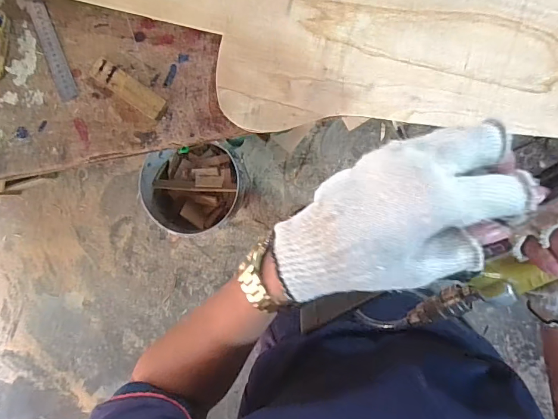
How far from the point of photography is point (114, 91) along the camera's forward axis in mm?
599

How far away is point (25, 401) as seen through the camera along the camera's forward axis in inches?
54.60

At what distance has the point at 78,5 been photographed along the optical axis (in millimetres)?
595

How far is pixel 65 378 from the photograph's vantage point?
4.511ft

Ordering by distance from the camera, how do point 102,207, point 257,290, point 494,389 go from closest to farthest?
1. point 257,290
2. point 494,389
3. point 102,207

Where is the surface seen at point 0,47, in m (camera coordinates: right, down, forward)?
(-0.438, -0.255, 0.575)

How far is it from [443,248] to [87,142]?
57.0 centimetres

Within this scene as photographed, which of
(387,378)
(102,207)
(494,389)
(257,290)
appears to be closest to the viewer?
(257,290)

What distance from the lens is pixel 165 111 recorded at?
0.60 metres

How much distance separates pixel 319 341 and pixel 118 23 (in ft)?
1.84

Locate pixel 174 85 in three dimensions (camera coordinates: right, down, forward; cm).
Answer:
(-16.8, -19.9, 60.3)

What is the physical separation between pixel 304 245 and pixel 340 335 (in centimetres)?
21.8

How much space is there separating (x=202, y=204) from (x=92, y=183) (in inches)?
19.04

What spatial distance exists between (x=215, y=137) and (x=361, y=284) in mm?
433

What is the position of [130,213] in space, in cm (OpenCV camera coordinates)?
(-53.0, 1.3, 135.0)

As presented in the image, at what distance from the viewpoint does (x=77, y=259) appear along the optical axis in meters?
1.34

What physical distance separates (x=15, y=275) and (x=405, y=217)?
1521 mm

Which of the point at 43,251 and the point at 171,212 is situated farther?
the point at 43,251

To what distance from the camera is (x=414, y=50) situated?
574 mm

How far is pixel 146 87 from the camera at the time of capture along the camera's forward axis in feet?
1.97

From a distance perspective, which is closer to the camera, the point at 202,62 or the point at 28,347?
the point at 202,62

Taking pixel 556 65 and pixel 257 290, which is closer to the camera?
pixel 257 290

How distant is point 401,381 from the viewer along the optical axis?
317 mm
